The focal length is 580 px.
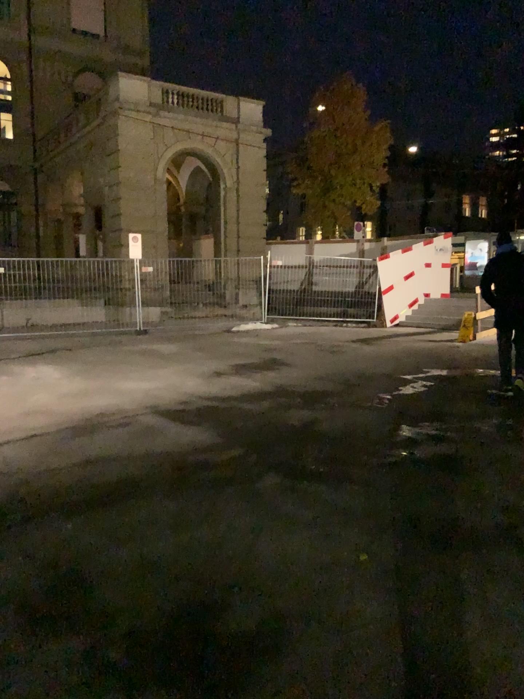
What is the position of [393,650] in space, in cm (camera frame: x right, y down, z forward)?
(50, 116, 219)

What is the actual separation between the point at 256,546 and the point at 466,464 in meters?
1.88

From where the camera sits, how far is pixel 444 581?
8.66 ft

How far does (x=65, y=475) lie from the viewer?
418 cm

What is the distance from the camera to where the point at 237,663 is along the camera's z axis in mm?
2148

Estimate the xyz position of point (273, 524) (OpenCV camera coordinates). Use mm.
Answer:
(68, 1029, 3281)

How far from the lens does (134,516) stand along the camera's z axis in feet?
11.3

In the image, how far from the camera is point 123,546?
3.06 meters

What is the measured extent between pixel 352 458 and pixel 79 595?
2344mm

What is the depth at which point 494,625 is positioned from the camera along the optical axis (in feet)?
7.59

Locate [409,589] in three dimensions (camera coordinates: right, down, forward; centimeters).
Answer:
(66, 110, 258)

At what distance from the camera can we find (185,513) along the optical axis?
136 inches

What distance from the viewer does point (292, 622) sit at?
93.3 inches

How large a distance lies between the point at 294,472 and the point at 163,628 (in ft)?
6.24

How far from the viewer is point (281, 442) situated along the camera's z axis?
4809 mm
